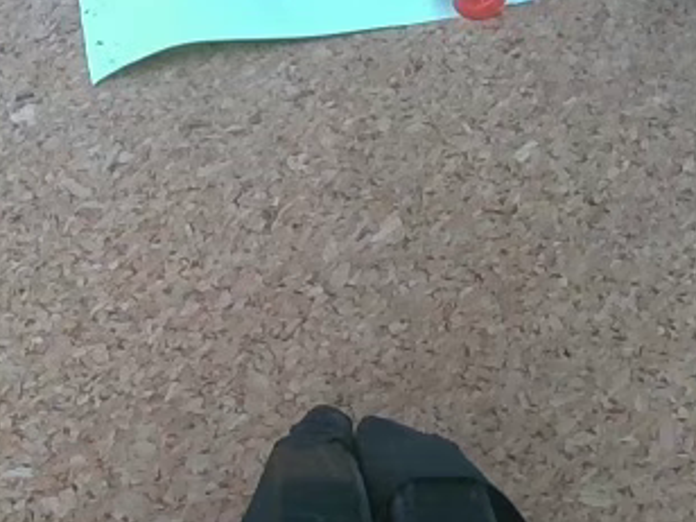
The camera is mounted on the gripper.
Depth reading at the point at column 288, row 405?
(A) 17.2 cm
(B) 11.0 cm
B
How far is the point at column 466, row 229 located from the point at column 346, row 371?
(A) 2.9 cm
(B) 1.7 cm
A
Which is the more faraway one, the point at column 346, row 371 or the point at column 538, row 1?
(A) the point at column 538, row 1
(B) the point at column 346, row 371
A
Quick one: depth of the point at column 500, row 419?
(A) 11.0 cm
(B) 5.4 cm
(C) 22.3 cm
A
Distance of the point at column 148, row 462 from the lens?
(A) 3.6 cm
(B) 6.1 cm
(C) 10.5 cm
C
